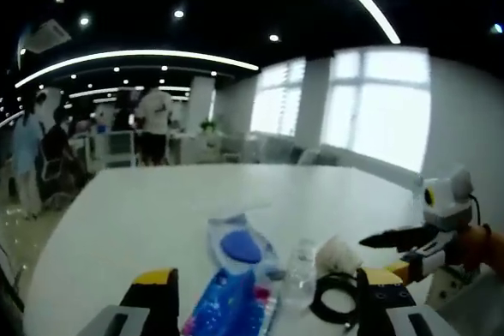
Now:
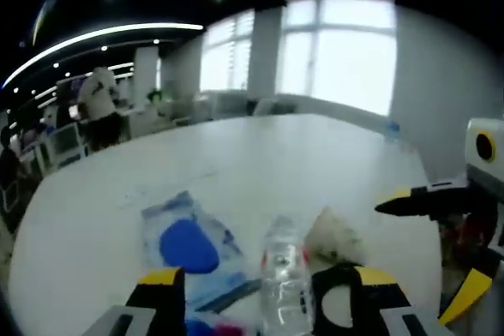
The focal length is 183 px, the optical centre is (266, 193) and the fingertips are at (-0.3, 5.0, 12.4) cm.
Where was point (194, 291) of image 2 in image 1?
[242, 272]
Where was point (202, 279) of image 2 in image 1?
[249, 266]
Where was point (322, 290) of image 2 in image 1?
[323, 287]
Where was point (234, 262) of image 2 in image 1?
[271, 261]
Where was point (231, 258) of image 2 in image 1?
[269, 259]
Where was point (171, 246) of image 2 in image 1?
[229, 245]
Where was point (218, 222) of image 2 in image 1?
[262, 237]
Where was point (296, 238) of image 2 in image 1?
[313, 251]
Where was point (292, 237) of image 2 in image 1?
[310, 249]
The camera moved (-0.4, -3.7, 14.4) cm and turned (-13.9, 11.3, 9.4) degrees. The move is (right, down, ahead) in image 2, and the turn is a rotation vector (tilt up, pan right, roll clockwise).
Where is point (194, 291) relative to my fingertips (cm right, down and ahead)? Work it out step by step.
Match in image 1: (242, 272)
Lens distortion: too large to triangulate
Depth by eye ≈ 17.5 cm
Right of the camera ≈ -8.3 cm
Down from the camera ≈ 11.3 cm
From the fingertips = (right, down, depth) - fingertips = (-8.3, 11.3, 17.5) - (-0.3, 5.0, 12.4) = (-8.0, 6.3, 5.1) cm
Between the fingers? no
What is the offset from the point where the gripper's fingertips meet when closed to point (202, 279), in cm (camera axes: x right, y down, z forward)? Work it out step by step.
Match in image 1: (249, 266)
Lens distortion: large, but it mostly cancels out here
Corrected for the turn = (249, 266) rotated by (13.9, -11.3, -9.4) degrees = (222, 224)
Parallax in y = 224 - 279 = -55 px
Pixels from centre = 224 - 193 = 31 px
Depth = (focal length * move down - pixels from centre * move ahead) / parallax = (183 * (-3.7) - 31 * 14.4) / (-55) = (-677.1 - 446.4) / (-55) = -1123.5 / (-55) = 20.4 cm
Right of the camera ≈ -8.1 cm
Down from the camera ≈ 11.0 cm
From the fingertips = (right, down, depth) - fingertips = (-8.1, 11.0, 20.4) - (-0.3, 5.0, 12.4) = (-7.8, 6.0, 8.0) cm
Between the fingers? no
